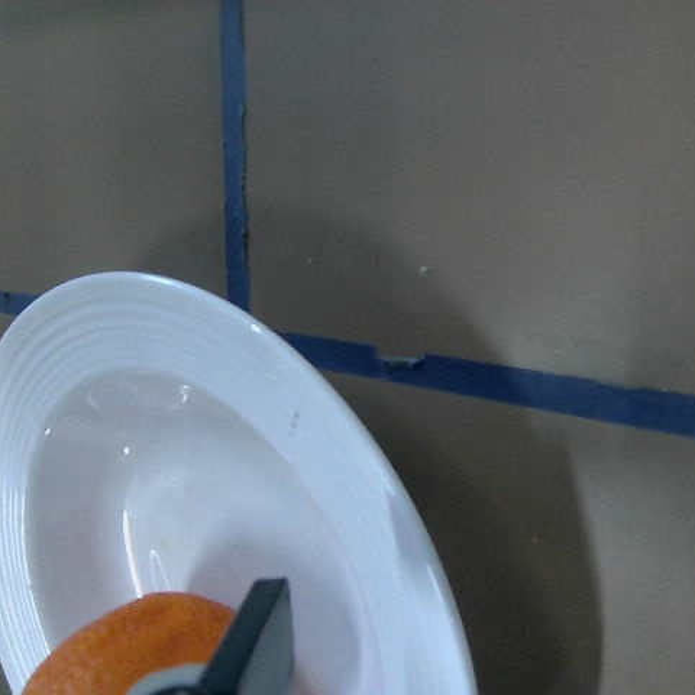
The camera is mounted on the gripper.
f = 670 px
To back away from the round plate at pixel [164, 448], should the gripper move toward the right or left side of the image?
Right.
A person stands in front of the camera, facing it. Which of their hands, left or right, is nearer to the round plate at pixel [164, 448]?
Right.
